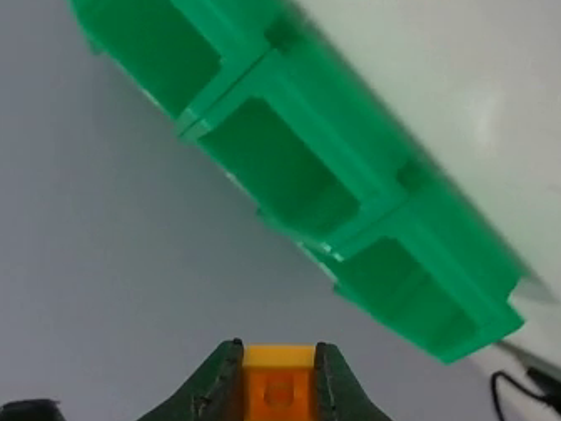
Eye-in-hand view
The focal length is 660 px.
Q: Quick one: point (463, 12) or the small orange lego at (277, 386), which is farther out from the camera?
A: Point (463, 12) is farther.
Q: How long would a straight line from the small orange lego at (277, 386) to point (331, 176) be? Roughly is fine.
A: It comes to 43 centimeters.
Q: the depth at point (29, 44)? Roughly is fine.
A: It's roughly 69 centimeters from the lens.
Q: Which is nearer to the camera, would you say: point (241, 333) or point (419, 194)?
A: The nearer one is point (419, 194).
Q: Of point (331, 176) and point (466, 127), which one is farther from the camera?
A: Point (331, 176) is farther.
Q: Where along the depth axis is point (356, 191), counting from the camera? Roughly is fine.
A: I'd say 41 centimeters.
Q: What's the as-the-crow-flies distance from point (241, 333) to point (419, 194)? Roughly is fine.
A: Just about 41 centimeters.
